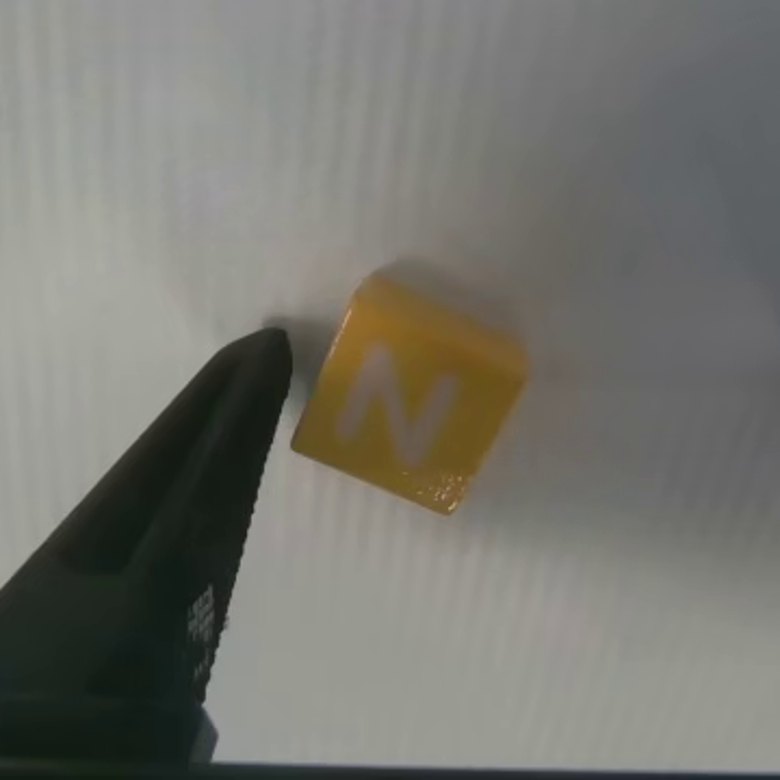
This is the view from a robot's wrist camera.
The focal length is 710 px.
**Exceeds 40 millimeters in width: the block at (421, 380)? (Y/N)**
N

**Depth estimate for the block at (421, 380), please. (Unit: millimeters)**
105 millimeters

